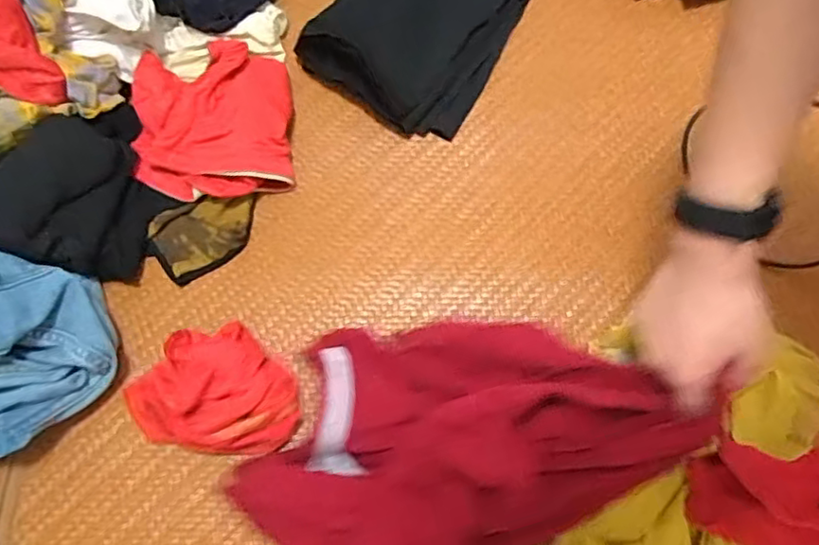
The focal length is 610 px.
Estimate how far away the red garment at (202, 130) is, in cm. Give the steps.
Endpoints: (130, 103), (293, 103)
Physical size ≈ 17.2 cm
Apparent size = 293 − 130 = 163 px
Distance = focal length × physical size / apparent size = 610 × 17.2 / 163 = 64.4 cm
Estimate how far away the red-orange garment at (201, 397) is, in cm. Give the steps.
Endpoints: (123, 390), (300, 390)
Physical size ≈ 15.8 cm
Apparent size = 300 − 123 = 177 px
Distance = focal length × physical size / apparent size = 610 × 15.8 / 177 = 54.5 cm
